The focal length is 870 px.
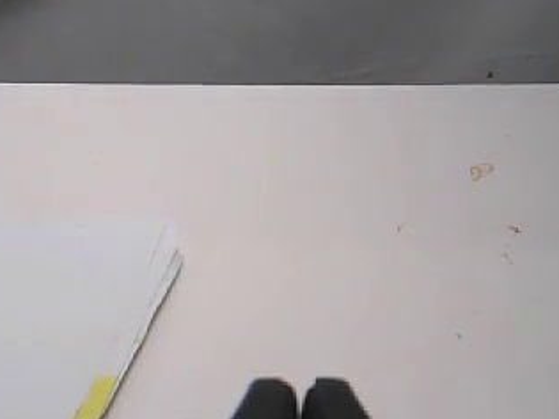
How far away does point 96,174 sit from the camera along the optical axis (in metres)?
0.559

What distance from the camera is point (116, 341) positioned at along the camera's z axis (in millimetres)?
412

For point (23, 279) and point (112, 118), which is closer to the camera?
point (23, 279)

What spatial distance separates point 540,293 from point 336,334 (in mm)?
106

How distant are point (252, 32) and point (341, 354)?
1.956 ft

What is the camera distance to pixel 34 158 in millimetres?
581

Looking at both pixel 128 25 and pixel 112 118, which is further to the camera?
pixel 128 25

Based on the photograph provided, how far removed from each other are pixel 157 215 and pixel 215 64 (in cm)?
47.4

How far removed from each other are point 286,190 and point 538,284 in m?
0.164

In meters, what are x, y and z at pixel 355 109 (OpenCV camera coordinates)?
(0.055, -0.072, 0.628)

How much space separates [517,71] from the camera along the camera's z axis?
36.53 inches

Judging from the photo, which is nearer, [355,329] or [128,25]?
[355,329]

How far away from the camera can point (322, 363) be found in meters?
0.395

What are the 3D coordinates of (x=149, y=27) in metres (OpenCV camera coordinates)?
(-0.138, -0.193, 0.942)

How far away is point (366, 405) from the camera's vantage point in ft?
1.213

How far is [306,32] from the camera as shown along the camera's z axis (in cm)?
93.2

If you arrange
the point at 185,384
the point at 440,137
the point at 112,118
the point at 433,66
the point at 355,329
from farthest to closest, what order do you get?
1. the point at 433,66
2. the point at 112,118
3. the point at 440,137
4. the point at 355,329
5. the point at 185,384

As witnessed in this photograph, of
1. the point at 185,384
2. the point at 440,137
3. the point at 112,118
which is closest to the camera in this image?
the point at 185,384

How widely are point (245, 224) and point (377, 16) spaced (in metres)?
0.480

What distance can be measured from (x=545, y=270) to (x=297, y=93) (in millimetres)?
269

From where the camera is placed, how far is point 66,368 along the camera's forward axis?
39.7 centimetres

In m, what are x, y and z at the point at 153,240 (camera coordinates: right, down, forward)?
(-0.070, 0.017, 0.485)

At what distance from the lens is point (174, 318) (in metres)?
0.427
